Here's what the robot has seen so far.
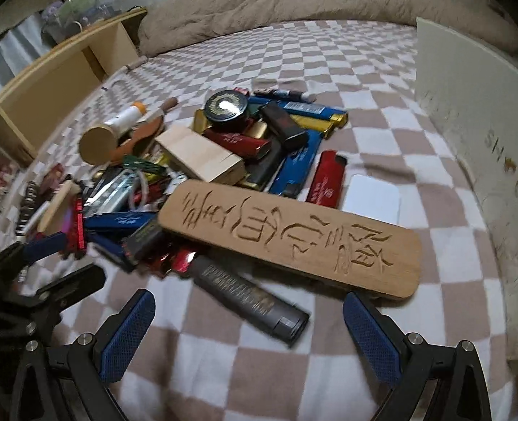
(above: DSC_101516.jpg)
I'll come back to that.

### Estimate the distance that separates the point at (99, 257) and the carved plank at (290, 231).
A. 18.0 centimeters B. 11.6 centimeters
A. 18.0 centimeters

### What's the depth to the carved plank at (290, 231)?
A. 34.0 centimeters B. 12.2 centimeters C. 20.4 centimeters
B. 12.2 centimeters

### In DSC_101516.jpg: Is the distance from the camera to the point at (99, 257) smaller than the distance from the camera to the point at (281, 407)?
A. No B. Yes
A. No

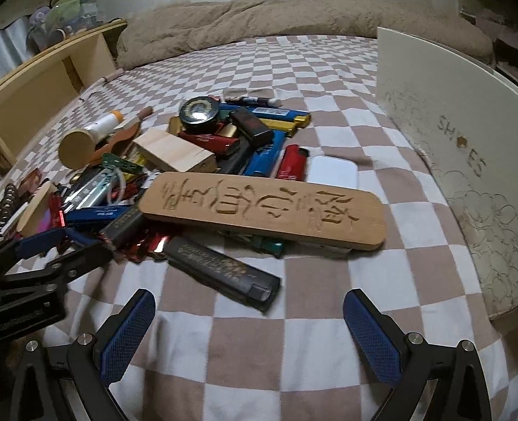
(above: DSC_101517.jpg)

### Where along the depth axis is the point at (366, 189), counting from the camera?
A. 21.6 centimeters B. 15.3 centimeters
B. 15.3 centimeters

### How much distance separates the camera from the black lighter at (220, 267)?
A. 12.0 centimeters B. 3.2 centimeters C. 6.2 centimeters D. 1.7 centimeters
A. 12.0 centimeters

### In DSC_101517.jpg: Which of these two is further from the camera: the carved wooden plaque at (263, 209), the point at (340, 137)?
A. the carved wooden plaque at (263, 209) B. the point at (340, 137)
B. the point at (340, 137)

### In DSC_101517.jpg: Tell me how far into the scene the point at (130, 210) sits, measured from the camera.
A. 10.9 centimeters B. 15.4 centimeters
B. 15.4 centimeters

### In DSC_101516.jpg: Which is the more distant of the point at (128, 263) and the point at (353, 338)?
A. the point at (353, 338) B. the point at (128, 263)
B. the point at (128, 263)

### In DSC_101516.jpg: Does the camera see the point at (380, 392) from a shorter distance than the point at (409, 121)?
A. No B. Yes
B. Yes

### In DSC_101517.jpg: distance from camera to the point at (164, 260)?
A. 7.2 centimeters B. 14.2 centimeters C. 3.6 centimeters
B. 14.2 centimeters

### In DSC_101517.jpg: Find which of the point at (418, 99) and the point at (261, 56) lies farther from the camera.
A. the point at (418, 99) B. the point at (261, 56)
B. the point at (261, 56)

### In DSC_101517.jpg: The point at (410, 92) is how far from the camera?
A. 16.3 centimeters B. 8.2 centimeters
A. 16.3 centimeters

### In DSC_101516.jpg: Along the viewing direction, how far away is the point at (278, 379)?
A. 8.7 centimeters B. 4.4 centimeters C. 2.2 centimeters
A. 8.7 centimeters

